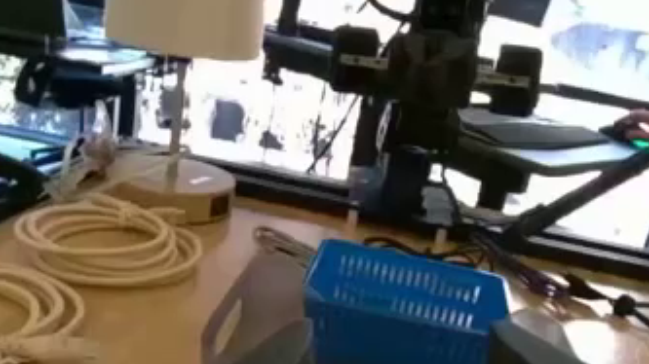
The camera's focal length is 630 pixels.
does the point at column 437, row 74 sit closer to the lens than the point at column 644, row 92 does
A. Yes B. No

A

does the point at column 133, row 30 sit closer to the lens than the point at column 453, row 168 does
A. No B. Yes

B

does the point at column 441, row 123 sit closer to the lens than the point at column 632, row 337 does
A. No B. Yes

A

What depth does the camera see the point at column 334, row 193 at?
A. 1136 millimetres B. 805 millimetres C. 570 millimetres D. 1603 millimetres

B

